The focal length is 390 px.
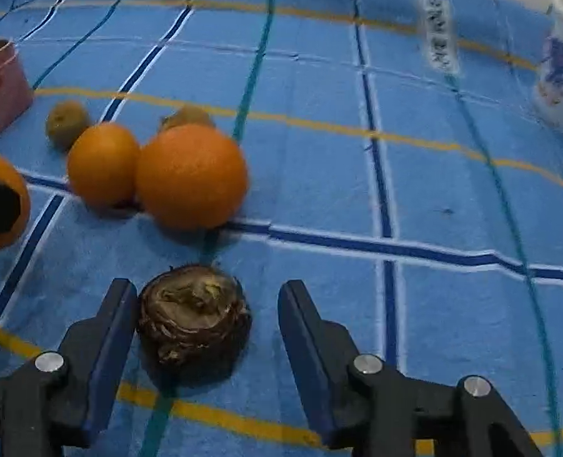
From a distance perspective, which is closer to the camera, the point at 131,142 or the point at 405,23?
the point at 131,142

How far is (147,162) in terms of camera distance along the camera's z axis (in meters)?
0.144

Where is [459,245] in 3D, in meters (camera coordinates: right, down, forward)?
(0.082, 0.009, 0.162)

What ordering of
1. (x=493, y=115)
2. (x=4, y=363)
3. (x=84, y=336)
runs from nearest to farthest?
(x=84, y=336)
(x=4, y=363)
(x=493, y=115)

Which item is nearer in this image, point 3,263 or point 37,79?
point 3,263

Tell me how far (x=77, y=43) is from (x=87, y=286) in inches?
9.20

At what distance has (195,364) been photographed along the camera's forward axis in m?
0.110

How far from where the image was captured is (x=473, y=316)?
0.140m

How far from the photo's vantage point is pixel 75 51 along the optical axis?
248mm

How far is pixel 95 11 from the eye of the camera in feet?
0.971

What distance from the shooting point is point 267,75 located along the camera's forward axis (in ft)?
0.782

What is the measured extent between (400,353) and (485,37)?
1.011ft

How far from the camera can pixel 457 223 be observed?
0.171 meters

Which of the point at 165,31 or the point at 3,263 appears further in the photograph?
the point at 165,31

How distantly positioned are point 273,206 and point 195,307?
0.071 metres

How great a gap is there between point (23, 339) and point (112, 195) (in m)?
0.071

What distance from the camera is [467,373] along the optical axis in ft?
0.410

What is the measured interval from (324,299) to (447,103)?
7.12 inches

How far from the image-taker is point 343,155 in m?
0.194

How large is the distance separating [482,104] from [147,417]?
11.21 inches

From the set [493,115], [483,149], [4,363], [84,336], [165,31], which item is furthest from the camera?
[165,31]

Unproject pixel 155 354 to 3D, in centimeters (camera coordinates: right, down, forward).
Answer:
(-3.7, 3.9, 10.9)

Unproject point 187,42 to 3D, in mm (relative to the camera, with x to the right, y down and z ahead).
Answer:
(-68, -141, 261)
